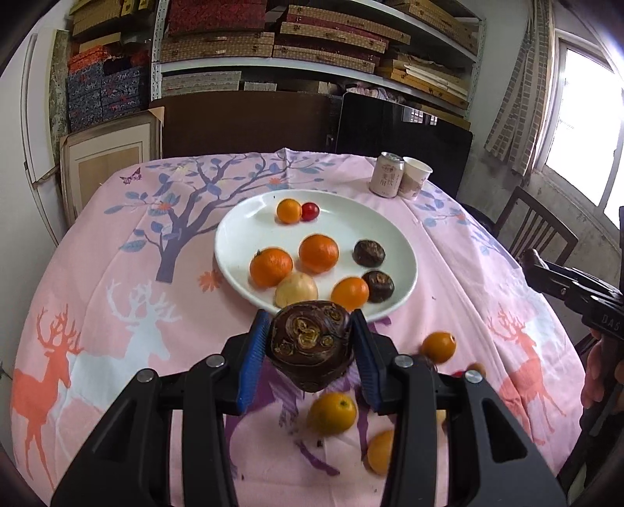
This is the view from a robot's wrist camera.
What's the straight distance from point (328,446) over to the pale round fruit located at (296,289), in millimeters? 146 millimeters
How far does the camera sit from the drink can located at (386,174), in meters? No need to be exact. 0.47 meters
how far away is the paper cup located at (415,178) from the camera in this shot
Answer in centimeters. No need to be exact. 48 centimeters
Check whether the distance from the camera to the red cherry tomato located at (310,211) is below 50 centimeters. yes
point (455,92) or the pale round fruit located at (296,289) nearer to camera the pale round fruit located at (296,289)
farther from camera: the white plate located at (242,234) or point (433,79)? point (433,79)
